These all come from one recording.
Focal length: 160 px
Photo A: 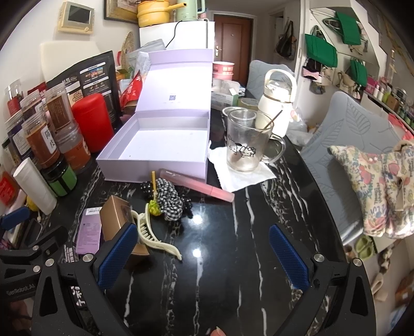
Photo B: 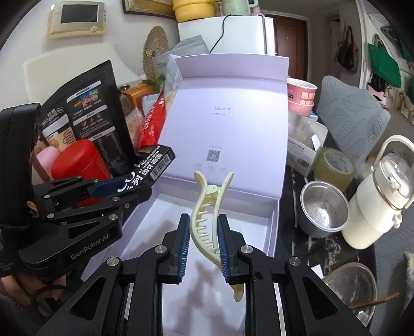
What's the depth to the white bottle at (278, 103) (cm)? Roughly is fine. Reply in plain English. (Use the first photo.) The white bottle at (278, 103) sits 33 cm from the camera.
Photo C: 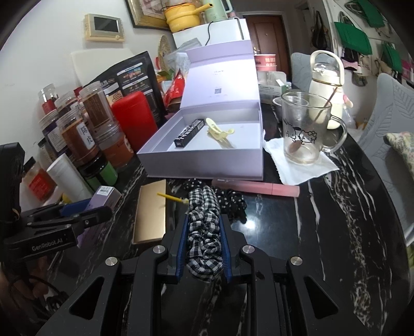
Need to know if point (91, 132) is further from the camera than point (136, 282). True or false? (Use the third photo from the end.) true
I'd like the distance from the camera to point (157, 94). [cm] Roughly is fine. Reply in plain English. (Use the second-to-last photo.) The camera is separated from point (157, 94) by 45 cm.
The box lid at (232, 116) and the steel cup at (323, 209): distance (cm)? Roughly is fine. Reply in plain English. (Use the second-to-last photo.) The steel cup at (323, 209) lies at a distance from the box lid at (232, 116) of about 23 cm.
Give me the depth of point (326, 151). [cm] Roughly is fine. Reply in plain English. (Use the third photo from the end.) Point (326, 151) appears at a camera distance of 42 cm.
